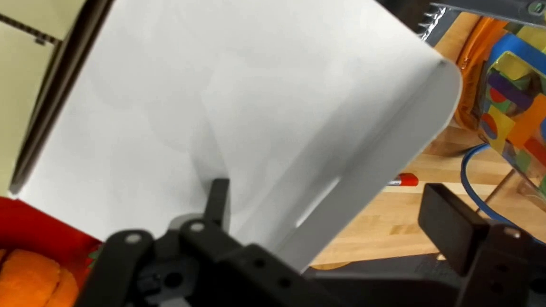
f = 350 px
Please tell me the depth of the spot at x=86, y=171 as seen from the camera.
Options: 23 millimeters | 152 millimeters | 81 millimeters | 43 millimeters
152 millimeters
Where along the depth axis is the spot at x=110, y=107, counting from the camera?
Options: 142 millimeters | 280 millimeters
142 millimeters
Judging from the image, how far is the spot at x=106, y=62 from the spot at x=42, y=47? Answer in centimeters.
2.1 centimeters
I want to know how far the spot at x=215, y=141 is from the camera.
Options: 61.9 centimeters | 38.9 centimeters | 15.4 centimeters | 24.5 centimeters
15.4 centimeters
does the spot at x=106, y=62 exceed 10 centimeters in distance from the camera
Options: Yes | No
Yes
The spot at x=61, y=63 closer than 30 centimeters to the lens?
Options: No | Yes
Yes
